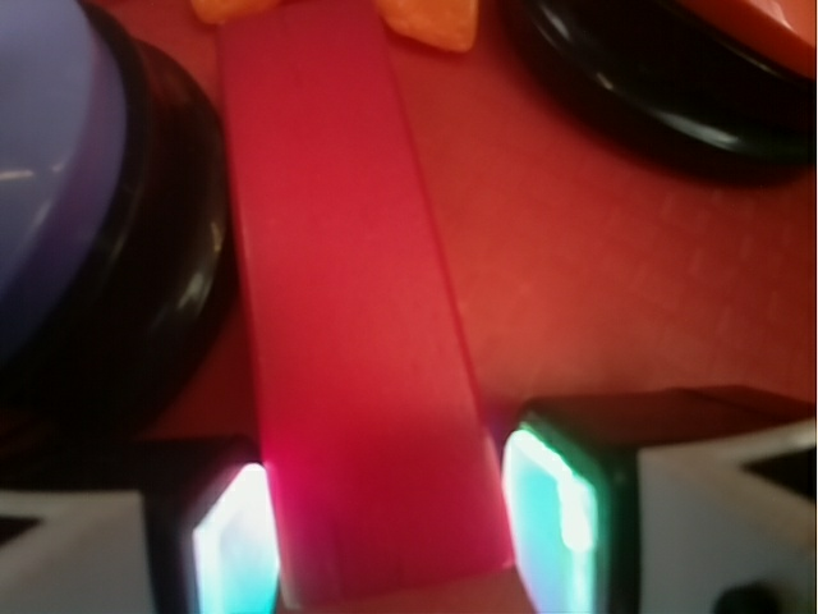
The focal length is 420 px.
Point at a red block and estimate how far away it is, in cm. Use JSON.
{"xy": [378, 450], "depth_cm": 5.5}
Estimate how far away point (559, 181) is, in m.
0.079
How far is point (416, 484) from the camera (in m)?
0.054
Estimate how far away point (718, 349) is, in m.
0.072
